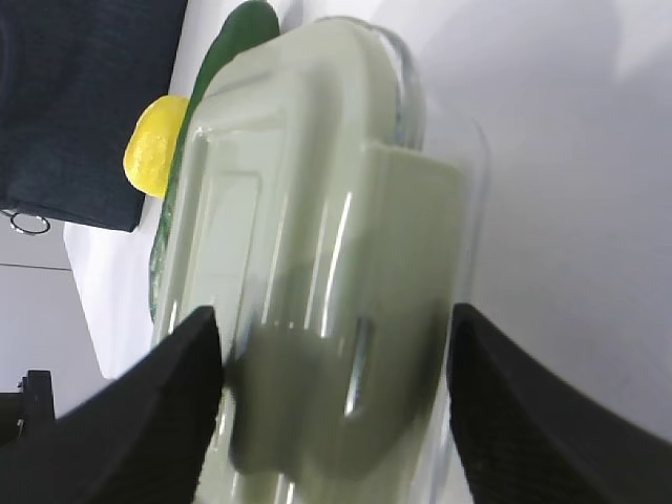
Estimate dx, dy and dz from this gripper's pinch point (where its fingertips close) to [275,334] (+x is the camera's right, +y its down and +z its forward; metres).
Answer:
(-0.011, -0.006, -0.022)

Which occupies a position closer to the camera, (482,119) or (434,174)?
(434,174)

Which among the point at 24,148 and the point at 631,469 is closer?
the point at 631,469

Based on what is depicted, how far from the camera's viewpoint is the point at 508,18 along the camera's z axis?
0.139 m

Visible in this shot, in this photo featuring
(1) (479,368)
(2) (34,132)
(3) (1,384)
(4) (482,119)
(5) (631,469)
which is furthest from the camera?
(3) (1,384)

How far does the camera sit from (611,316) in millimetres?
107

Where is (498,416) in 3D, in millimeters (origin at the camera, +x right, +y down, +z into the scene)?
(27, 31, 88)

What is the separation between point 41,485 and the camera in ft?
0.189

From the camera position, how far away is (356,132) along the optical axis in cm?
9.2

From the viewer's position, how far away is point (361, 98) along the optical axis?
0.092m

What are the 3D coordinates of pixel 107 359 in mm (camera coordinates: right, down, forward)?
(-202, 111, 455)

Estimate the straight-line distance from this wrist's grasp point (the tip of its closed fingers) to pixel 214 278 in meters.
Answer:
0.033

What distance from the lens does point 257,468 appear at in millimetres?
99

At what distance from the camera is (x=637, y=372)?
4.00 inches

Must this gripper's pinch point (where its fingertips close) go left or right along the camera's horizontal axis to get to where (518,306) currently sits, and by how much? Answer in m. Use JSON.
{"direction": "right", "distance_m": 0.045}

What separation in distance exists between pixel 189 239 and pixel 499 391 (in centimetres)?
9.2

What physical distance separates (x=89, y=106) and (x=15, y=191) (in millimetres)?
83

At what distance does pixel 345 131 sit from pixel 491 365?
49mm

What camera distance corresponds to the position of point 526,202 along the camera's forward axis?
0.127 m

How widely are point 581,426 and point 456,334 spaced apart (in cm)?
3.7

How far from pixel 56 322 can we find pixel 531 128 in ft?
4.354

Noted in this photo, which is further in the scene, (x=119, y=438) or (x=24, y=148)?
(x=24, y=148)

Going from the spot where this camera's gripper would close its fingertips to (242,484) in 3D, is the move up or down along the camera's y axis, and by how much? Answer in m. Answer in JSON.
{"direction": "down", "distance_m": 0.024}

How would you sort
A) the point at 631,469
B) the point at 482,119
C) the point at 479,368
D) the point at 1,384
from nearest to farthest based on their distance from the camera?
the point at 631,469
the point at 479,368
the point at 482,119
the point at 1,384

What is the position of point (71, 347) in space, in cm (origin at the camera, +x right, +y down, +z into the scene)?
(-63.6, 27.3, 124.0)

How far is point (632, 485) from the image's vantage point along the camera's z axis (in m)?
0.057
